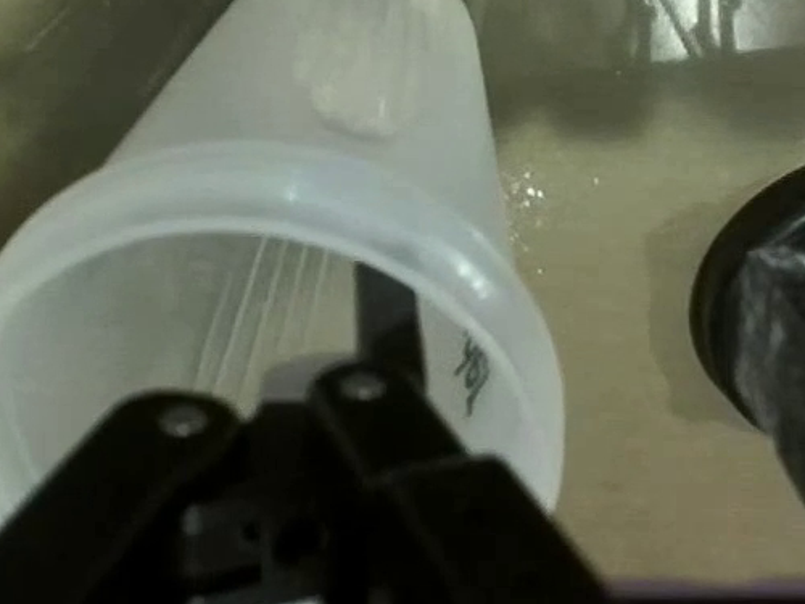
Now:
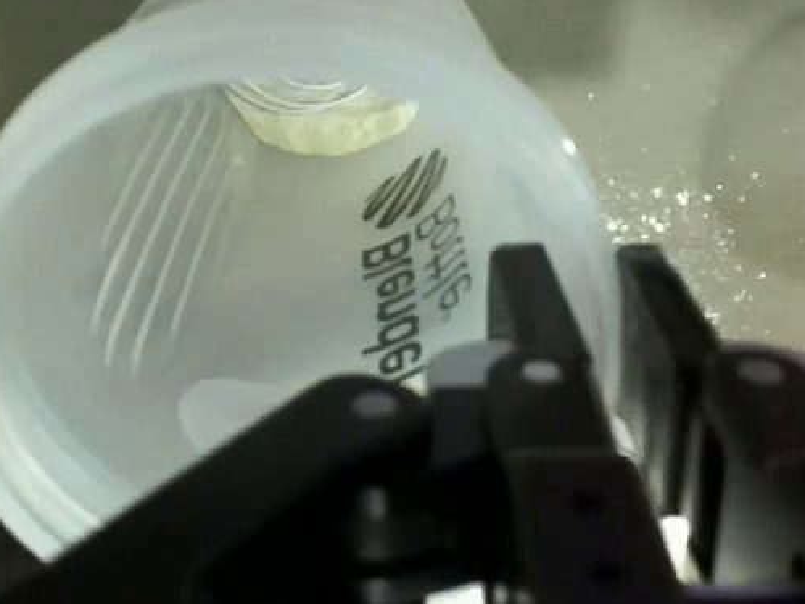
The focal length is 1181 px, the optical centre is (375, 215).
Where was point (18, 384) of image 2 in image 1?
moved
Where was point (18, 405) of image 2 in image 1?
moved
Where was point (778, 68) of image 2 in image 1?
out of view
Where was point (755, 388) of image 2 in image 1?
on the gripper
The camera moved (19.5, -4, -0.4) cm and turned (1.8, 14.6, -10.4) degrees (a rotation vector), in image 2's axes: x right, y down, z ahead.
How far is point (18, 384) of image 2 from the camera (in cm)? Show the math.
Same point in image 1: it moved, so can't triangulate
Depth by eye ≈ 17.3 cm
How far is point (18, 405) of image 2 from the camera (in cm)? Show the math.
Same point in image 1: it moved, so can't triangulate
Depth by eye ≈ 17.2 cm
